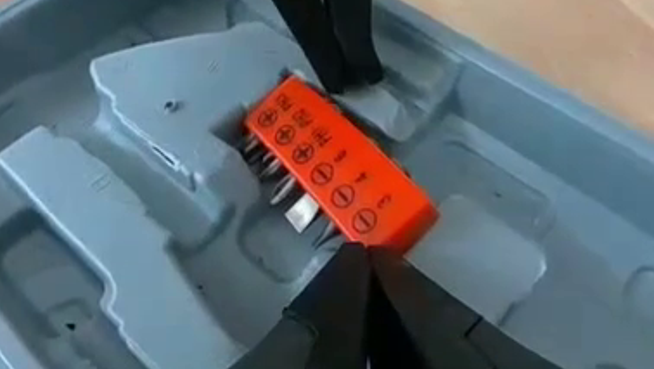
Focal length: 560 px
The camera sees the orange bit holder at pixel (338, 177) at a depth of 0.120m.
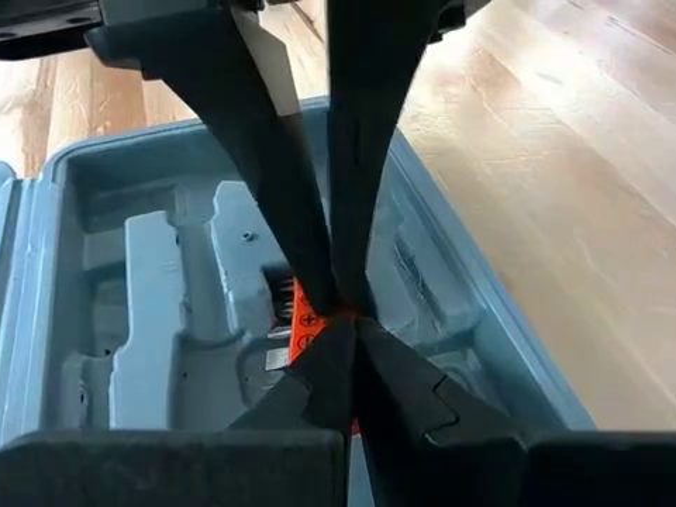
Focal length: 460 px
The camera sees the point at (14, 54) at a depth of 0.102m.
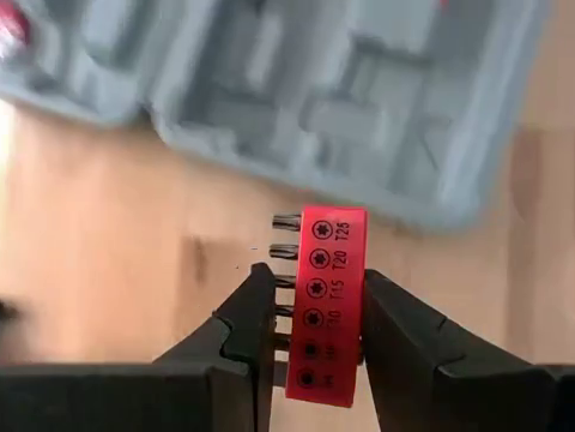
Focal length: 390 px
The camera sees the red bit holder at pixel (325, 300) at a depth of 0.094m.
